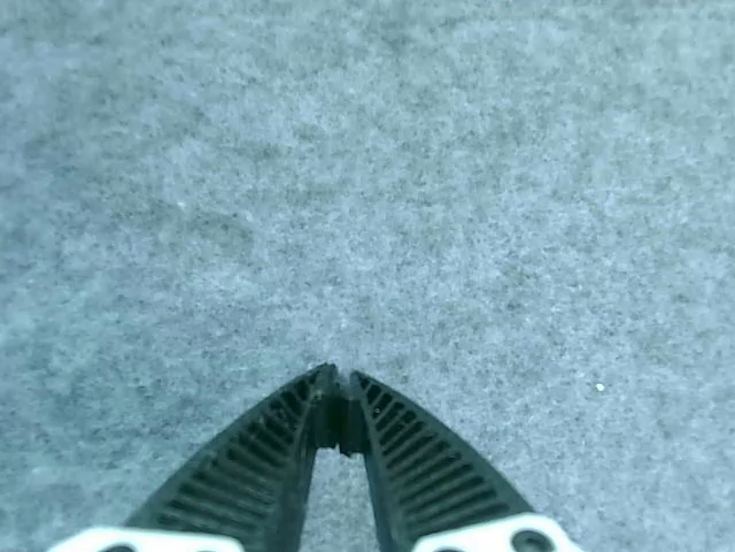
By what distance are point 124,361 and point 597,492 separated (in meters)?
0.13

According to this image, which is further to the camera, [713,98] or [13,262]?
[713,98]

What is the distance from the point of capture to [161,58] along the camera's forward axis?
15.4 centimetres

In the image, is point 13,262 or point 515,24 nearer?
point 13,262

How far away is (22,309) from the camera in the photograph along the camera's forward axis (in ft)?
0.45

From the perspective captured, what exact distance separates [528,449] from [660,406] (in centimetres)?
4.1

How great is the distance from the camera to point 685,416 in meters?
0.15

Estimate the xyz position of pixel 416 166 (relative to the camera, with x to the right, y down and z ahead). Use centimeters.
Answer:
(1.1, -3.3, 15.5)

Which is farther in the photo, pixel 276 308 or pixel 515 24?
pixel 515 24

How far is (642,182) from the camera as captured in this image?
16.2cm

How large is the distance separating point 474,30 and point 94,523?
6.96 inches

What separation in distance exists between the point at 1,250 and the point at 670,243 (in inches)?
7.51

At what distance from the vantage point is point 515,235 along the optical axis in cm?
15.4

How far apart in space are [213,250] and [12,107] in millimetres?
71

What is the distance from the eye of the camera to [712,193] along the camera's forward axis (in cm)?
16.3

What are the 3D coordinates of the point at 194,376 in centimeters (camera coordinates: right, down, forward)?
(-4.9, 2.6, 13.7)

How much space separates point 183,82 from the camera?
0.15 meters

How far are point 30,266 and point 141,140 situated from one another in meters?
0.04

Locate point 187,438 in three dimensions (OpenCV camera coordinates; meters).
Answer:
(-0.050, 0.042, 0.134)

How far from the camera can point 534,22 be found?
0.557 feet

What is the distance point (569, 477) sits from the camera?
0.14 metres
